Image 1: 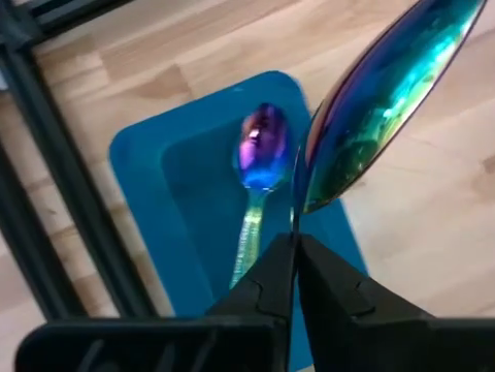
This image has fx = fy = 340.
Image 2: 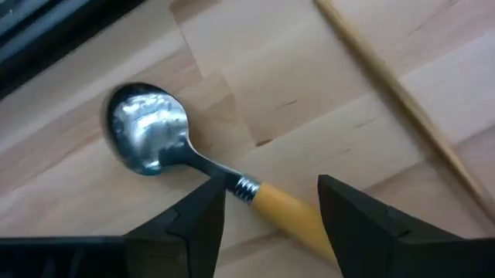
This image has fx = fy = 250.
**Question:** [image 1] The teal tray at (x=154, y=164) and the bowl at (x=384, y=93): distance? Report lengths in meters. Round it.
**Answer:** Estimated: 0.22 metres.

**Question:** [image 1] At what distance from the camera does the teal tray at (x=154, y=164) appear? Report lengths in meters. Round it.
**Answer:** Somewhere near 0.27 metres.

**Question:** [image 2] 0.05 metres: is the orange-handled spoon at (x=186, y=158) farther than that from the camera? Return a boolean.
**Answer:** true

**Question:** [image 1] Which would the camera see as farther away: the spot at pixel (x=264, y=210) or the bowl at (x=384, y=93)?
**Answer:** the spot at pixel (x=264, y=210)

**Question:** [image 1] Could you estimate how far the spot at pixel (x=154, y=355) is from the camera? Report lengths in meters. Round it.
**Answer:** 0.04 metres or so.

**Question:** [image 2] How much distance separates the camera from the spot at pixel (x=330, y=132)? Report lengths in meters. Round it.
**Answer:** 0.11 metres from the camera.

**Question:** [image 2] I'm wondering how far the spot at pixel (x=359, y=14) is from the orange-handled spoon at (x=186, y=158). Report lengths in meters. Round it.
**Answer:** I'd say 0.10 metres.

